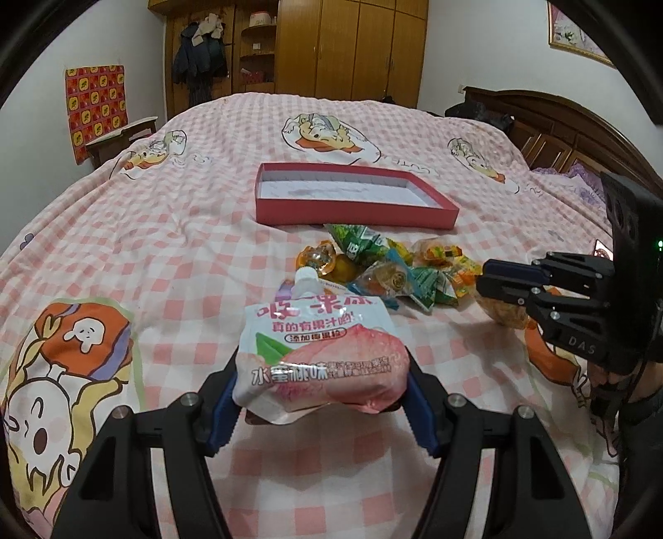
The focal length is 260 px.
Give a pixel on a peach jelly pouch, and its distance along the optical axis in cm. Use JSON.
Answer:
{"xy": [319, 353], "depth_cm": 9.5}

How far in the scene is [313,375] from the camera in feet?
0.283

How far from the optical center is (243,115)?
0.634 metres

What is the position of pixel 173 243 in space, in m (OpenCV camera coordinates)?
(-0.169, -0.046, 0.255)

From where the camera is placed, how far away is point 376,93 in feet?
7.164

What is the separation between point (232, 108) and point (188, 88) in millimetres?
2688

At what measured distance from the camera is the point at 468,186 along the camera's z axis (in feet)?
1.716

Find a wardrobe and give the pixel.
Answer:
(352,45)

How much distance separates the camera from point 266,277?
0.231 metres

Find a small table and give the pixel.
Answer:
[120, 137]

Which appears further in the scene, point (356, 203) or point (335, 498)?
point (356, 203)

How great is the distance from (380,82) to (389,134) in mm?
2255

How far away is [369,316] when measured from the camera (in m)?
0.116

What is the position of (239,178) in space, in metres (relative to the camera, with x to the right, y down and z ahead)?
(-0.145, -0.187, 0.411)

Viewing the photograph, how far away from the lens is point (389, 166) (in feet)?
1.758

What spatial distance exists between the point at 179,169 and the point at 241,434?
1.733 ft

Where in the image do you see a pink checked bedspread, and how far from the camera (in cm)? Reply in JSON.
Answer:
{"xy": [165, 231], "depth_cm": 27.4}

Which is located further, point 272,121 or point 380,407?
point 272,121

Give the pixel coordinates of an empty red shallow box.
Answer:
(352,199)

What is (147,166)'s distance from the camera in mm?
494

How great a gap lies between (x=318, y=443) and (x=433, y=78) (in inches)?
122.27

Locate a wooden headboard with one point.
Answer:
(559, 124)
